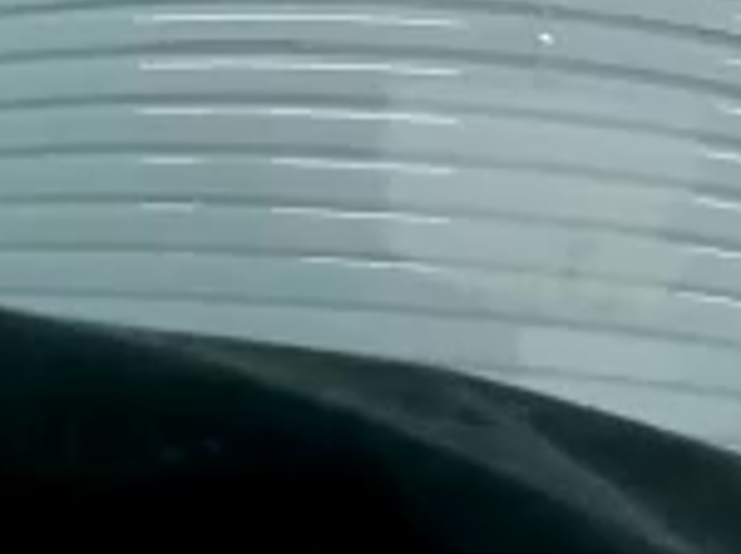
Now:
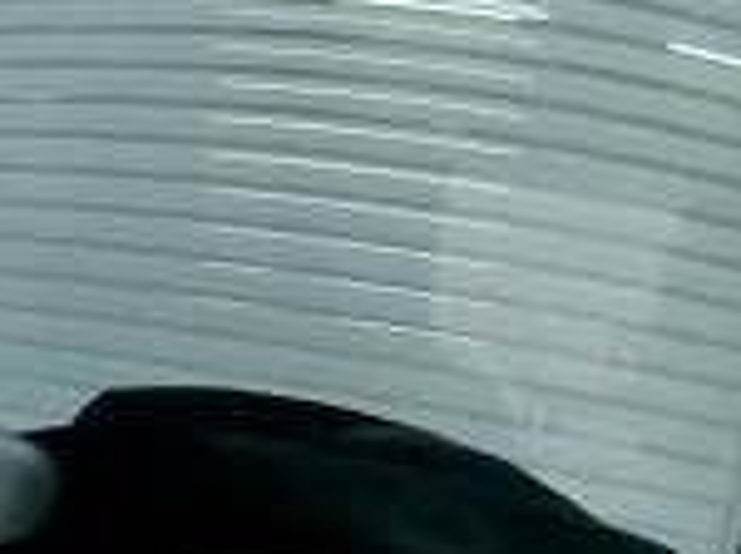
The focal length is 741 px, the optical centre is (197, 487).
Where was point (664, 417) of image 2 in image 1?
[723, 346]
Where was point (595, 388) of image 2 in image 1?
[638, 316]
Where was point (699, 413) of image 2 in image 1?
out of view
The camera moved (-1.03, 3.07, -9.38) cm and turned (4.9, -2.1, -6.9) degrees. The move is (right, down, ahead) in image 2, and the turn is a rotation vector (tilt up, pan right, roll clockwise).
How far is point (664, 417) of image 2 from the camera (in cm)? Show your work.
Same point in image 1: (723, 346)
Lens distortion: too large to triangulate
Estimated depth ~ 39.0 cm
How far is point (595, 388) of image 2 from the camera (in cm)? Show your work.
Same point in image 1: (638, 316)
Lens distortion: too large to triangulate
Estimated depth ~ 40.0 cm
